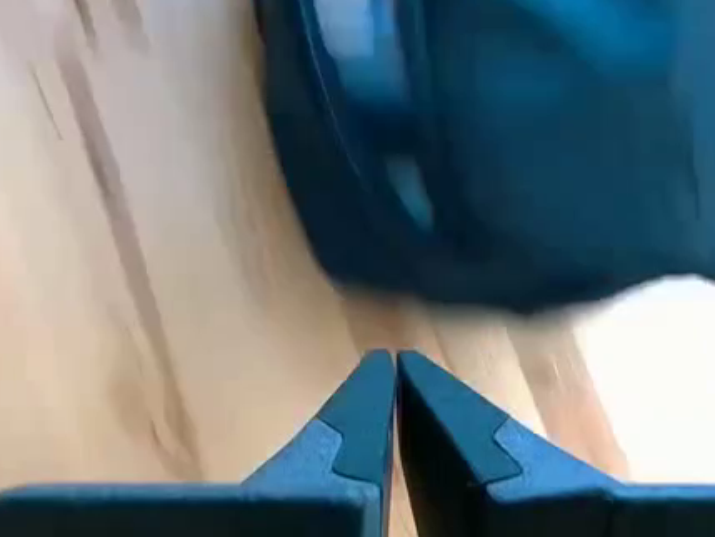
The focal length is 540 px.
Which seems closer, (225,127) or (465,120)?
(465,120)

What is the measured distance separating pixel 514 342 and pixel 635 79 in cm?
15.0

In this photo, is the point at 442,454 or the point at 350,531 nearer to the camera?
the point at 350,531

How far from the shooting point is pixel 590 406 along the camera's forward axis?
0.300 m

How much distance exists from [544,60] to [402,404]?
14.4 centimetres

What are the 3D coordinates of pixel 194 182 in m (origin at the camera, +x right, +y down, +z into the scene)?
(-0.074, -0.039, 0.245)

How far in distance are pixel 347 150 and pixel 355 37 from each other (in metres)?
0.042

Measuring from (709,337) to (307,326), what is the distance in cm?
27.2

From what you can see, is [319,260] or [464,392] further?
[319,260]

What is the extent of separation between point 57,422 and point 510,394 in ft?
0.691

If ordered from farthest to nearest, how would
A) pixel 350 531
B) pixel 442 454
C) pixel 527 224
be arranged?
pixel 527 224, pixel 442 454, pixel 350 531

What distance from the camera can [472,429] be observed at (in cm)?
7.1

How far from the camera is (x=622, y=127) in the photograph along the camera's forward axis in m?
0.184

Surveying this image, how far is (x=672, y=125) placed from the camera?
18.4 centimetres

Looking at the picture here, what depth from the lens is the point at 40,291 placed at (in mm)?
211

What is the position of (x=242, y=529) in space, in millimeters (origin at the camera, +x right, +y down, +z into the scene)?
(-7, 17, 34)

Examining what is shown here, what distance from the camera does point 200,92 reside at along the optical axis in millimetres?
257

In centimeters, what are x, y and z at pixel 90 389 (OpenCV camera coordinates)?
(-10.5, 4.8, 20.9)

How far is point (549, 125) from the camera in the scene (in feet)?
0.611

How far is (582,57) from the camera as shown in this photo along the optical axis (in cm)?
18.3

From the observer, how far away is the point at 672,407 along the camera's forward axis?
1.063 feet

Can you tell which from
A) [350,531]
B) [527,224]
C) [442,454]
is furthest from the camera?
[527,224]

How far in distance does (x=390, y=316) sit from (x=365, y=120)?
0.100 m
